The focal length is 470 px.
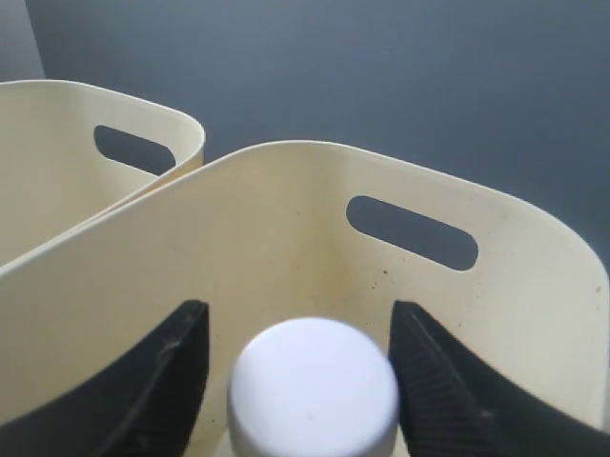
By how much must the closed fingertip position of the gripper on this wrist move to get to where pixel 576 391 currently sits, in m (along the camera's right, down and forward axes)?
(0.089, 0.028, 0.034)

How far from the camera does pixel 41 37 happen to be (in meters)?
0.853

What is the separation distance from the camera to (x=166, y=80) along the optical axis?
782 mm

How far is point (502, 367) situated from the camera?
216 mm

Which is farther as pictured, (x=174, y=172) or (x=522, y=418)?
(x=174, y=172)

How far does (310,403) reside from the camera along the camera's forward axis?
102mm

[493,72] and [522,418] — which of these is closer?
[522,418]

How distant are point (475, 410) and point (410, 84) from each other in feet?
1.929

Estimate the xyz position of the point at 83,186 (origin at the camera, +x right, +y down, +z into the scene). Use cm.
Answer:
(-16.8, -1.7, 36.0)

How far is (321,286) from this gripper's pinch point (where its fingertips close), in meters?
0.190

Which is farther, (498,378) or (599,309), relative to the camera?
(599,309)

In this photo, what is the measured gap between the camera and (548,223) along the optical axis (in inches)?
8.20

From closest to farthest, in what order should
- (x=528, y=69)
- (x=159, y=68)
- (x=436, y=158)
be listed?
1. (x=528, y=69)
2. (x=436, y=158)
3. (x=159, y=68)

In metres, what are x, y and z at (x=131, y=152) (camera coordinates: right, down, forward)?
(-0.325, -0.105, 0.889)

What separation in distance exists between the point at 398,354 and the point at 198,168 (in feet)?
0.543

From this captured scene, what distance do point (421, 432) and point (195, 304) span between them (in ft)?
0.185

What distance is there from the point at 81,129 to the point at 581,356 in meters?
0.329

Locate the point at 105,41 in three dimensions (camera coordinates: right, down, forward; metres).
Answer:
(-0.331, -0.280, 0.792)

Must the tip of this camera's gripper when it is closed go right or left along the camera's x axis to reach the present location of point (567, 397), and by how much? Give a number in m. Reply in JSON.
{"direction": "right", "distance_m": 0.088}

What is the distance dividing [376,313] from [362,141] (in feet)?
1.403

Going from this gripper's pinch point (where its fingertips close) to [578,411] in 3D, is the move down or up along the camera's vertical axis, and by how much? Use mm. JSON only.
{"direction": "down", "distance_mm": 30}

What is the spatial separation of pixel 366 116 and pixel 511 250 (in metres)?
0.468

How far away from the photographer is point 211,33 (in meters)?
0.699

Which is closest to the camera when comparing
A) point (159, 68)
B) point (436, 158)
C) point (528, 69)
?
point (528, 69)

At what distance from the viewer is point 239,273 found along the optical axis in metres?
0.271

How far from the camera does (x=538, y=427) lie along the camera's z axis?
0.067 metres

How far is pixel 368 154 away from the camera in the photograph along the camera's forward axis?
26.9cm
